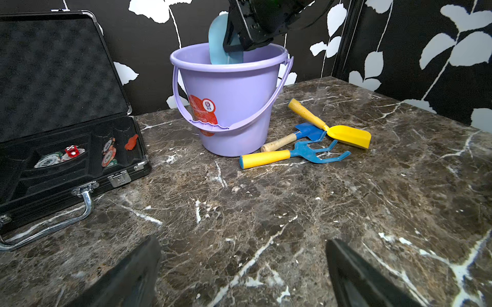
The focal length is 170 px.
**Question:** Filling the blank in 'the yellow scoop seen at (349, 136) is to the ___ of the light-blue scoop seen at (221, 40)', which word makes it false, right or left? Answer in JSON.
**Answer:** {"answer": "left"}

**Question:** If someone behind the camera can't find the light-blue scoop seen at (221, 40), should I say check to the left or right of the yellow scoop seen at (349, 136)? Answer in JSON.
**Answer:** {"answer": "left"}

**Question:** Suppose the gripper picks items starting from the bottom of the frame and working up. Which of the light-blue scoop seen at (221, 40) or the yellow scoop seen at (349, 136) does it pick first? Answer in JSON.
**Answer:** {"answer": "the yellow scoop"}

